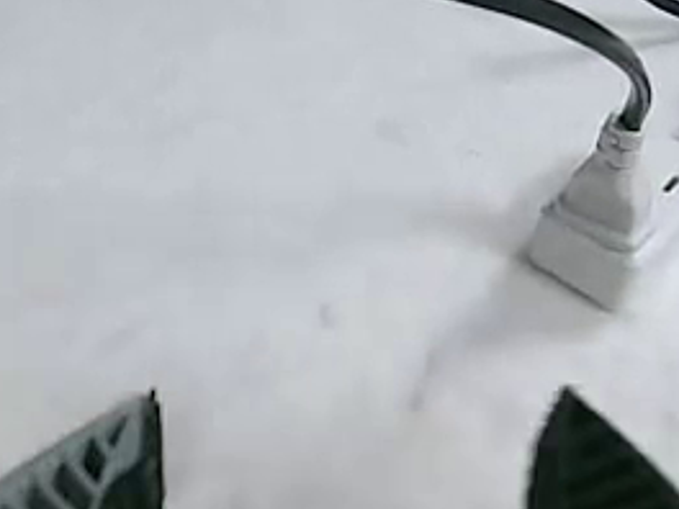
(1) What's the distance from my viewpoint to the spot at [356, 29]? Reply in plain English.
Solution: 31.6 centimeters, roughly.
(2) Need depth of the spot at [39, 322] from the camera. Reply in plain English.
Solution: The depth is 25.8 centimeters.
(3) Camera-to-spot at [659, 271] range? Reply in plain English.
Solution: It's 28.1 centimeters away.
(4) Give me the depth of the spot at [122, 428]. Reply in plain English.
Solution: The spot at [122, 428] sits about 12.4 centimeters away.
